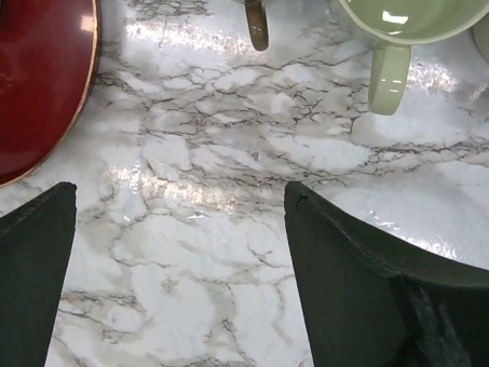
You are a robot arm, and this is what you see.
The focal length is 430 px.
Prompt: After a quarter turn to the left, which edge would the red plate at x=12, y=102 be closer to, the bottom or top?
Response: bottom

Prompt: If you stood behind the camera looking the way it points, which hand would be on the side of the red plate at x=12, y=102: left or right?
Response: left

